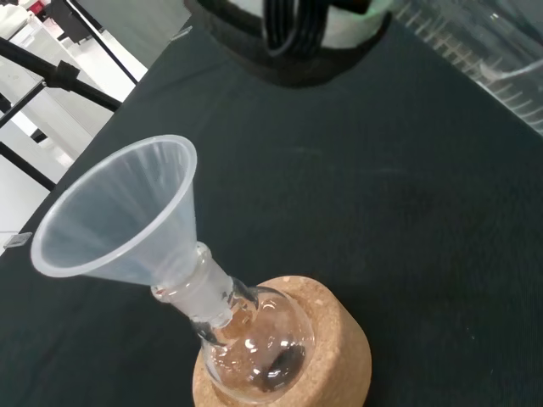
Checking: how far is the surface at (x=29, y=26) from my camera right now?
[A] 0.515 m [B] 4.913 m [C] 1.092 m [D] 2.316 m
D
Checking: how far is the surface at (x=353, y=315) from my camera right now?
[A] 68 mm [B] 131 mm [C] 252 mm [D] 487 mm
C
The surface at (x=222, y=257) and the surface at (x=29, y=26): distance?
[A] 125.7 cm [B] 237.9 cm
B
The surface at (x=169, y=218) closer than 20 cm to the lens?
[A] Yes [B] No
A
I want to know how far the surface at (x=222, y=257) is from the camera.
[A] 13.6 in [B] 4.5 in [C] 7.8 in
A
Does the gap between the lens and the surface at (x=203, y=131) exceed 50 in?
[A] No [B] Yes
A
